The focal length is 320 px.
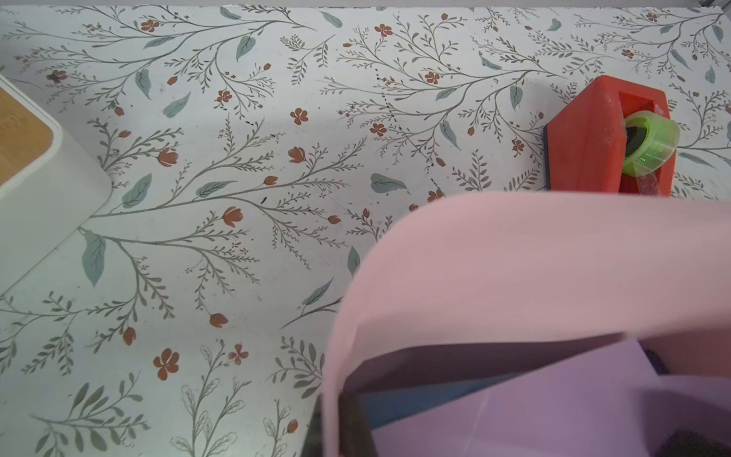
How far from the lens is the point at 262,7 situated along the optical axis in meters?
0.323

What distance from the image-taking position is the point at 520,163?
301 millimetres

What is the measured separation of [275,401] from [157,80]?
26.9 centimetres

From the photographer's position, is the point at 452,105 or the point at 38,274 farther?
the point at 452,105

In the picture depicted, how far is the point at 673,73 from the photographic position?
0.391 meters

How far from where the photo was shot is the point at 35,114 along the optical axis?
182 mm

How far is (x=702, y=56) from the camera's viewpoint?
1.350 ft

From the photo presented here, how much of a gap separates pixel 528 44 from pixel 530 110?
0.089 m

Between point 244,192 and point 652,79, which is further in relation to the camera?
point 652,79

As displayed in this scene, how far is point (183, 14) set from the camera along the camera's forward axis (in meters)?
0.304

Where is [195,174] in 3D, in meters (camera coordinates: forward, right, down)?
(0.247, -0.136, -0.041)

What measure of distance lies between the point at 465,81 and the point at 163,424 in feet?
1.194

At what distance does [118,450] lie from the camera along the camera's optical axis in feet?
0.583

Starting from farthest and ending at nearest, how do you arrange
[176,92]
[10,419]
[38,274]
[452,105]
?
[452,105], [176,92], [38,274], [10,419]

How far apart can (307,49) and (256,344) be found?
0.260 m

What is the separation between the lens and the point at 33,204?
0.592 feet

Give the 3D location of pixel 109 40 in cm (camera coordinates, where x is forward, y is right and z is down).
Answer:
(28.0, -23.7, -16.4)
